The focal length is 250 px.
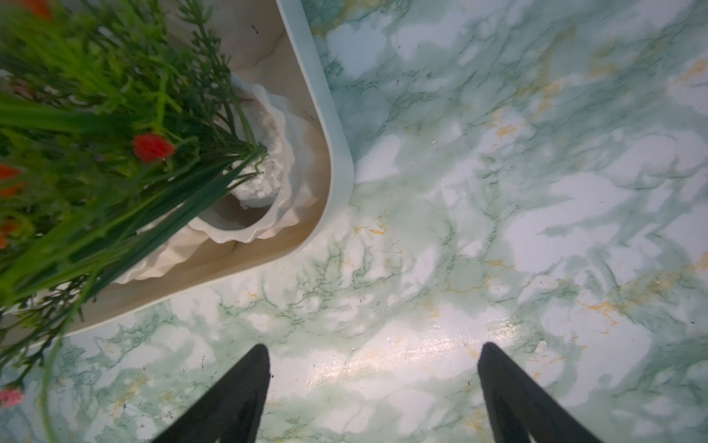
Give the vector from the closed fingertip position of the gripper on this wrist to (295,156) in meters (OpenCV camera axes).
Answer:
(-0.039, -0.080, 0.035)

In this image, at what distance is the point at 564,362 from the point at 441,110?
20.5 centimetres

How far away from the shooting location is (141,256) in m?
0.09

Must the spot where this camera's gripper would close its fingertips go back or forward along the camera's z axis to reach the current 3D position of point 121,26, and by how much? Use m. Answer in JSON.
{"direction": "back", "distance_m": 0.023}

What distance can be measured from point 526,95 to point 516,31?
0.04 meters

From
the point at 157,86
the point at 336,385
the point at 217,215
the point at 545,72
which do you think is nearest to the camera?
the point at 157,86

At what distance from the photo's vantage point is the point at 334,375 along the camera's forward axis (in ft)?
0.73

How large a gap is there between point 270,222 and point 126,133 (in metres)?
0.07

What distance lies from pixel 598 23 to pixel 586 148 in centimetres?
8.1

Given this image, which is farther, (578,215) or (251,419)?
(578,215)

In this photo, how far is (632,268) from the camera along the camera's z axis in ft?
0.59

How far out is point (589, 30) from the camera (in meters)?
0.17

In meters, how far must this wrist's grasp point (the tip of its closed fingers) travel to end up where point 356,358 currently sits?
0.14

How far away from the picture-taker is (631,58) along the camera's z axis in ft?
0.56

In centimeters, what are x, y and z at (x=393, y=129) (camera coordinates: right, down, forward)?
(2.1, -6.6, 20.0)

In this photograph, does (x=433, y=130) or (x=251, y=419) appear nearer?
(x=251, y=419)

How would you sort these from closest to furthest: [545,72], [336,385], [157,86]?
[157,86]
[545,72]
[336,385]

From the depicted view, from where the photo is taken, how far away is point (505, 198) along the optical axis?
0.623 ft

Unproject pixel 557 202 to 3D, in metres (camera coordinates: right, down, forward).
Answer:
(0.141, -0.010, 0.184)

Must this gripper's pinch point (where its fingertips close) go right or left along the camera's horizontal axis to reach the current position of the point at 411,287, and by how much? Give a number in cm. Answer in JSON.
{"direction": "right", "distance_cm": 3.6}

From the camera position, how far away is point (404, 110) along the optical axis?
0.20 m

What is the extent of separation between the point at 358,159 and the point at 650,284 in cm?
23.1

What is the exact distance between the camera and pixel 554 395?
7.61 inches

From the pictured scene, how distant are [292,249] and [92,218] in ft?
0.26

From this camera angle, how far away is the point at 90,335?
261mm

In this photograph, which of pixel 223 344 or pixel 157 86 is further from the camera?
pixel 223 344

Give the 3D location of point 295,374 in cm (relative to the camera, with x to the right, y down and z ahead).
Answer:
(-6.8, 13.7, 23.0)
